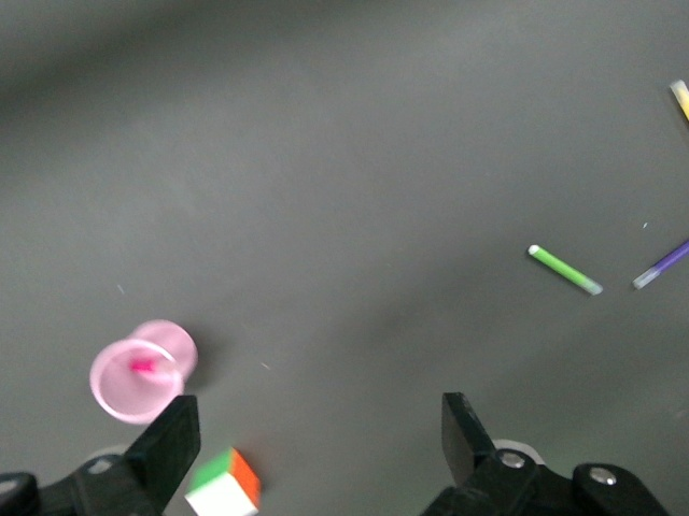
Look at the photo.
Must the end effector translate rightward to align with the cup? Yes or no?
no
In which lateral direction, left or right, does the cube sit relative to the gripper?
left
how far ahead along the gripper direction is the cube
32.6 cm
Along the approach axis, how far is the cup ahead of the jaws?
29.3 cm
